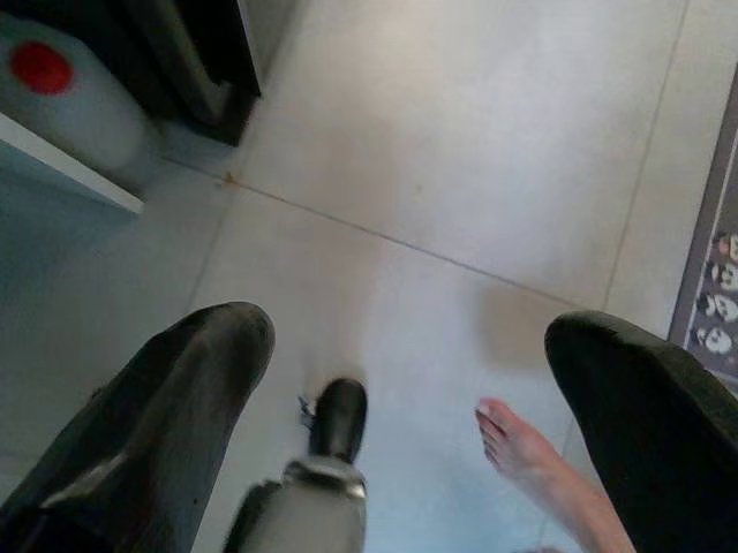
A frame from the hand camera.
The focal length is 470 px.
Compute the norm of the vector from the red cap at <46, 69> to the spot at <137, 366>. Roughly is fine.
~49 cm
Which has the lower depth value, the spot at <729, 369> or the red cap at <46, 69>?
the red cap at <46, 69>
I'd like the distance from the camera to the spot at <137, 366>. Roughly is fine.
~7 cm
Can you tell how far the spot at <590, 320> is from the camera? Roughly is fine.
~9 cm
